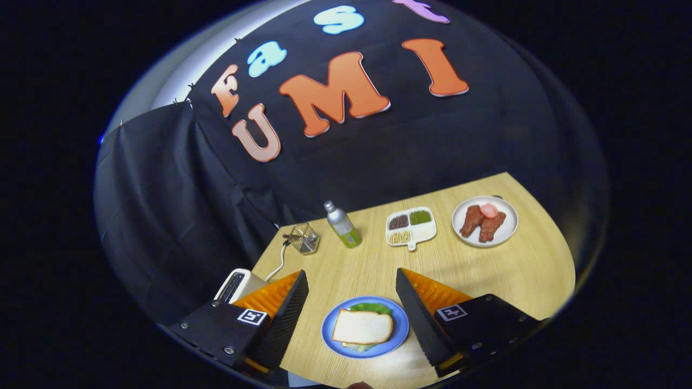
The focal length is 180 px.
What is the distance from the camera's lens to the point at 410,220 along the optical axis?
0.584 metres

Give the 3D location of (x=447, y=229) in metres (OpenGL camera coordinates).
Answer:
(0.295, -0.098, -0.483)

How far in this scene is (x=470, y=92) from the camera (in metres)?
0.362

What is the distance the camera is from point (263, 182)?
97.4 centimetres

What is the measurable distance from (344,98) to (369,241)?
22.46 inches

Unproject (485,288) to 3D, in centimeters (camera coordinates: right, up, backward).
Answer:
(30.0, -22.2, -26.1)

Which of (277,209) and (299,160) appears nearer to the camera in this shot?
(299,160)

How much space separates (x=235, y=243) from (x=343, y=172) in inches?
35.47

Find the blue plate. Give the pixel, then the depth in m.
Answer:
[330, 332], 0.312 m

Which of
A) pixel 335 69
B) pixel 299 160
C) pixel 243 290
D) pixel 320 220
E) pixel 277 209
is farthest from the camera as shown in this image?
pixel 277 209

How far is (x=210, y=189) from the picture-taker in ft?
2.900

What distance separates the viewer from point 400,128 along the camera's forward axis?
528 mm

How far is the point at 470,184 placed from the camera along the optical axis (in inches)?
22.93

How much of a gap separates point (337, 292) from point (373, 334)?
201 mm

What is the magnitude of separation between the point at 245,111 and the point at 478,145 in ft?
3.145

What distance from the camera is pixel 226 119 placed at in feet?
2.087

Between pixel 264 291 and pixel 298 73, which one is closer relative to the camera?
pixel 264 291

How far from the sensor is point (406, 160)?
0.609m
